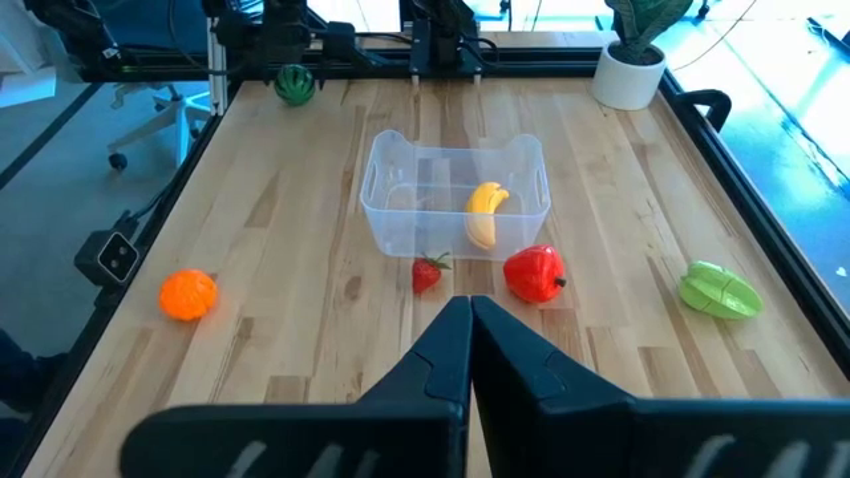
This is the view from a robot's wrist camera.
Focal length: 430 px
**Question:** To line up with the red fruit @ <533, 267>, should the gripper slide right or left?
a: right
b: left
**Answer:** a: right

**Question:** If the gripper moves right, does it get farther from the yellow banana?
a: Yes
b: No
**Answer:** b: No

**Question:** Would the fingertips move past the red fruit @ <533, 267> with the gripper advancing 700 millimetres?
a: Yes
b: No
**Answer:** a: Yes

